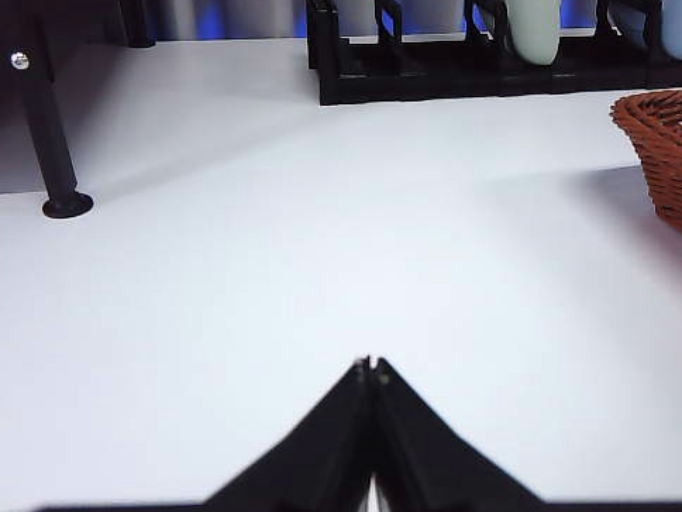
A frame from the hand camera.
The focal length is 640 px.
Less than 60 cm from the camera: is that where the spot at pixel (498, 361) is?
Yes.
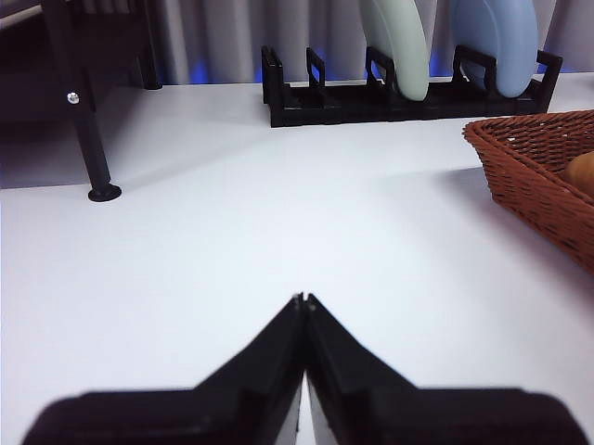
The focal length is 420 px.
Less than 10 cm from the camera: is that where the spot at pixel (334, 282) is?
No.
